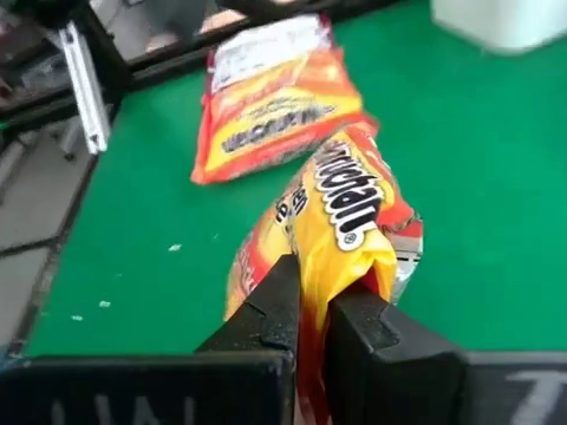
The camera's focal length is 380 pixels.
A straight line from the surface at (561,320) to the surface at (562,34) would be 26 centimetres long.
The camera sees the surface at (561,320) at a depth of 18 centimetres.
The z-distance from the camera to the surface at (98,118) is 43 centimetres.
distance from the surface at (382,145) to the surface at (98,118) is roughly 32 centimetres
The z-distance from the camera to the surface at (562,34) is 32 centimetres.
